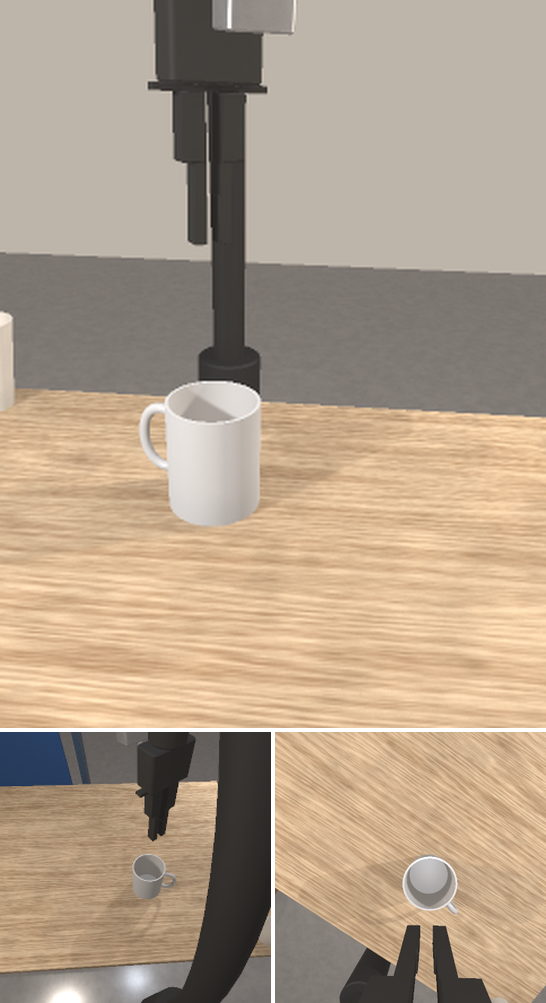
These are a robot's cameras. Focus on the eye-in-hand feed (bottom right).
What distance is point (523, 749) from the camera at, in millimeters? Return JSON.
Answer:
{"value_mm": 369}
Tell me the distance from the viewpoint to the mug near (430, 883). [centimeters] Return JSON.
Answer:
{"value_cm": 40.8}
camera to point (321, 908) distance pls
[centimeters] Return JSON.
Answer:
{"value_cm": 43.7}
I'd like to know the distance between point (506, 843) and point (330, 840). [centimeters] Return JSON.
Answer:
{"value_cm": 37.9}
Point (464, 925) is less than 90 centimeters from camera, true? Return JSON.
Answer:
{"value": true}
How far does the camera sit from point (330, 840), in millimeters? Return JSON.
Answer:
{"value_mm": 420}
